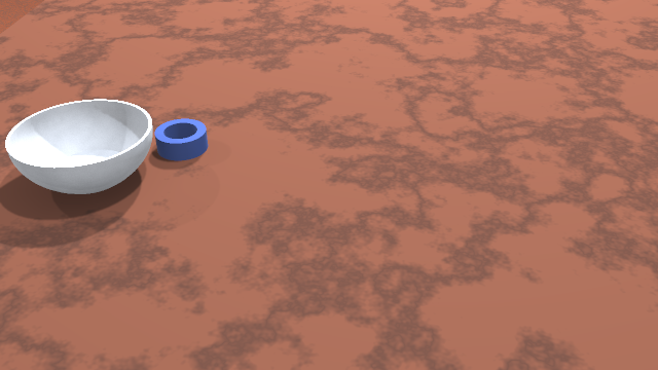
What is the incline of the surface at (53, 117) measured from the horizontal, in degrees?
80
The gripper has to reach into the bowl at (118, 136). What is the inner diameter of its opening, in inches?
4.6
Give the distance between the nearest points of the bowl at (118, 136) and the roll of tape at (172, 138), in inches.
0.4
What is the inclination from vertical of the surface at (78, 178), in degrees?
15
